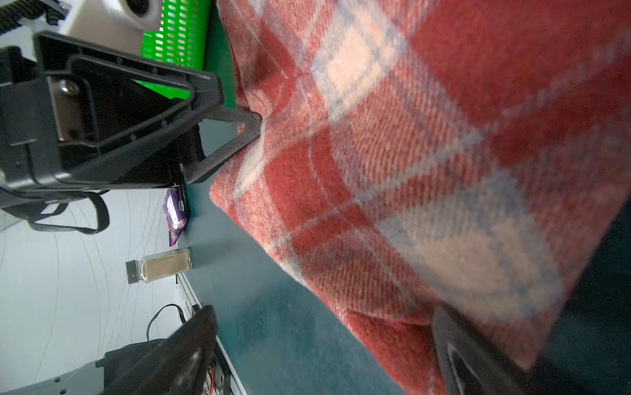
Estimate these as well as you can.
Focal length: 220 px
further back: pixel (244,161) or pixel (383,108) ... pixel (244,161)
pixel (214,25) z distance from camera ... 29.5 centimeters
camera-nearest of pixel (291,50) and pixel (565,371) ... pixel (565,371)
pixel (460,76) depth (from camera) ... 7.3 centimeters
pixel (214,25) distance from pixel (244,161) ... 23.5 centimeters
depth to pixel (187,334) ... 8.0 centimeters
